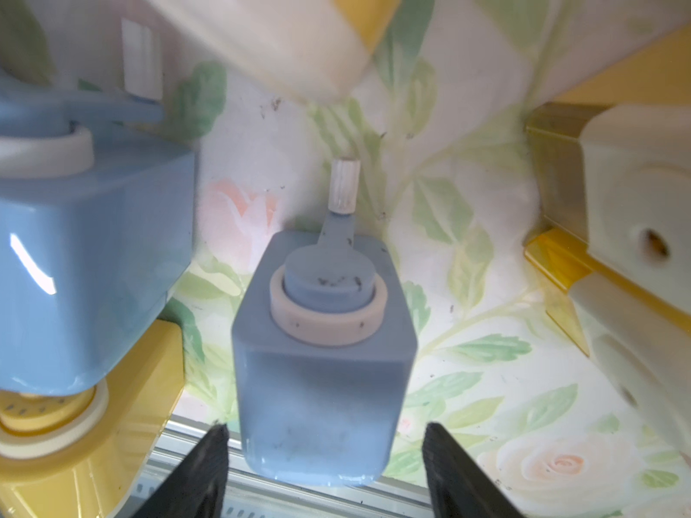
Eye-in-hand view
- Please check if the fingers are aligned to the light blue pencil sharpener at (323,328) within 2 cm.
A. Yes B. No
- B
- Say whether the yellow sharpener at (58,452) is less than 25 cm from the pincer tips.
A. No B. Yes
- B
